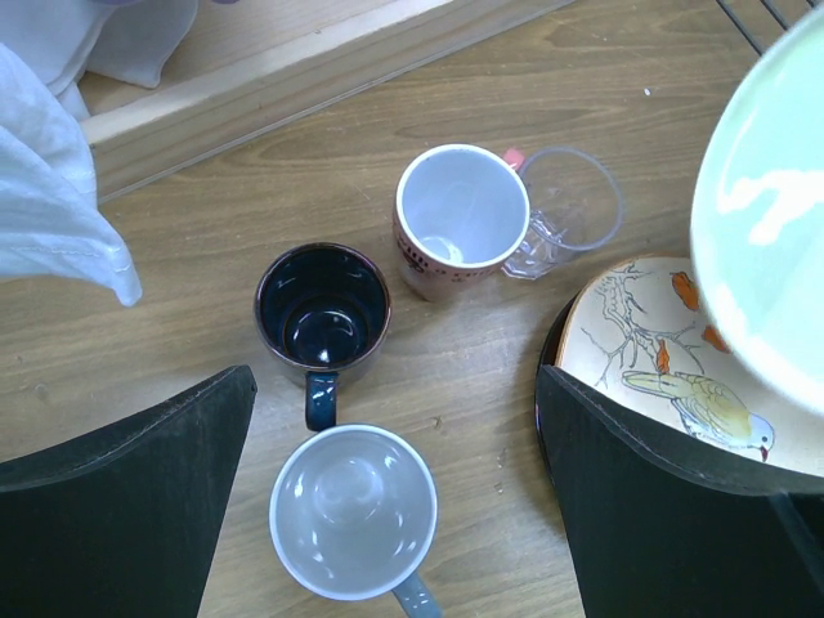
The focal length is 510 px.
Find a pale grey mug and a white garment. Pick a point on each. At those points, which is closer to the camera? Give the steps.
Pale grey mug: pixel (353, 507), depth ≈ 27.7 cm
White garment: pixel (56, 232), depth ≈ 13.4 cm
Depths: 13.4 < 27.7
Closer: white garment
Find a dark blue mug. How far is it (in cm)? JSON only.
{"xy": [322, 299], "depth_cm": 29.3}
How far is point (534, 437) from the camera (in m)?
0.31
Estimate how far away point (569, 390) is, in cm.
12.0
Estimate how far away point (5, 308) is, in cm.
29.0
